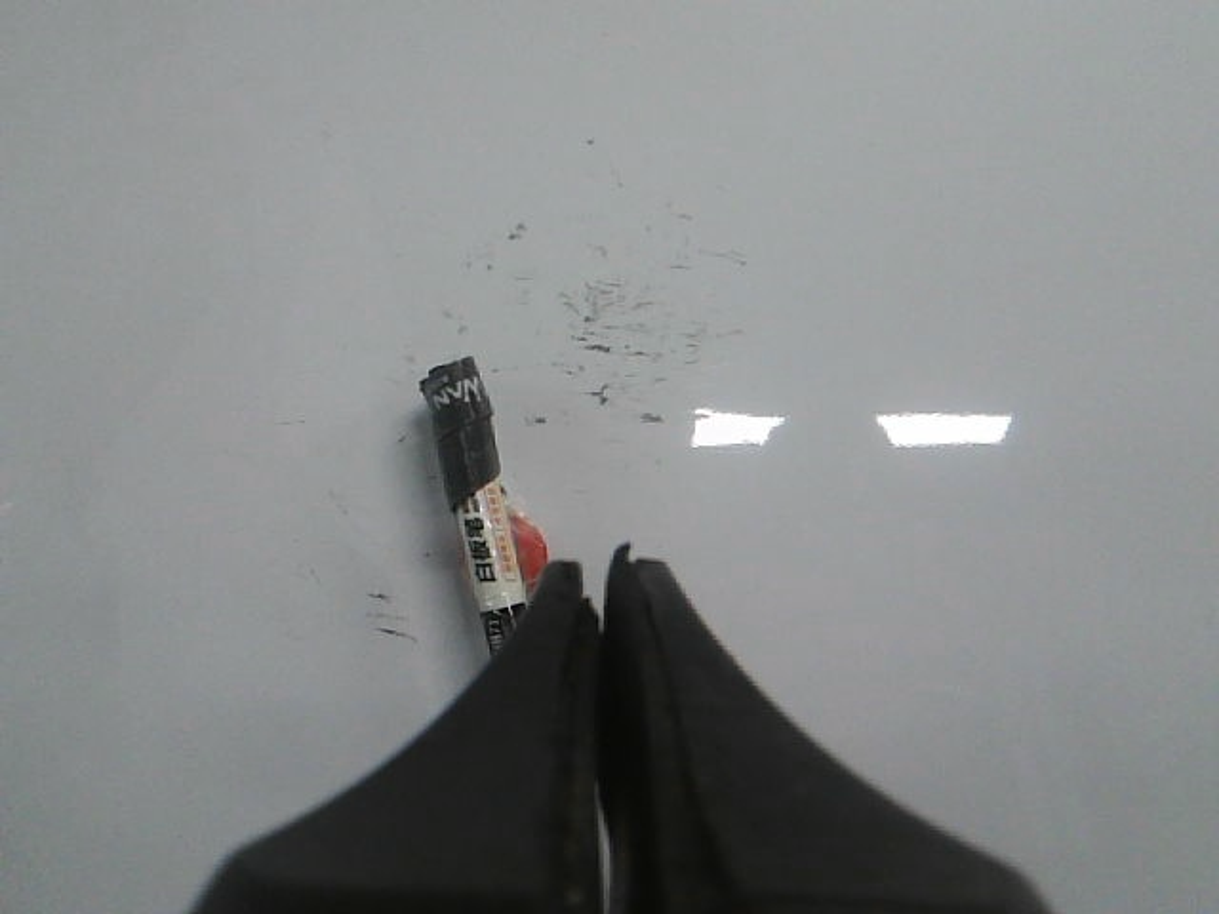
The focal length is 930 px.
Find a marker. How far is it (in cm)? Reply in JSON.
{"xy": [454, 391], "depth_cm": 30.0}
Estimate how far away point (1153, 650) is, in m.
0.32
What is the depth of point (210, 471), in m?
0.33
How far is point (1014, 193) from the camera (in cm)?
33.2
